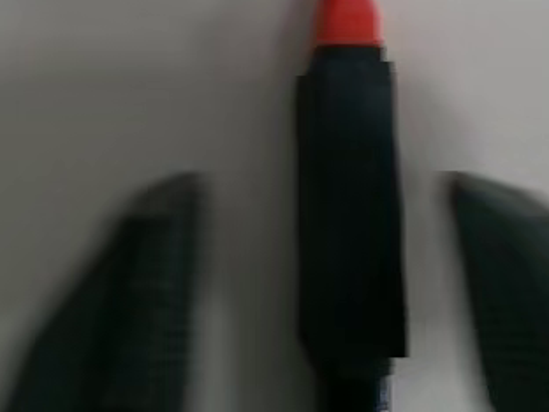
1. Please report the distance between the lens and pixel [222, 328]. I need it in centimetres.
around 10.7 centimetres
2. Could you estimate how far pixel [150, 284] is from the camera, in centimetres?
around 7.8 centimetres
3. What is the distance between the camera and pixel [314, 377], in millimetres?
around 109 millimetres
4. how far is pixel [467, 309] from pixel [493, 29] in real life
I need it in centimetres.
around 4.7 centimetres
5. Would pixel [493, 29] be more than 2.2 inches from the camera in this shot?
yes
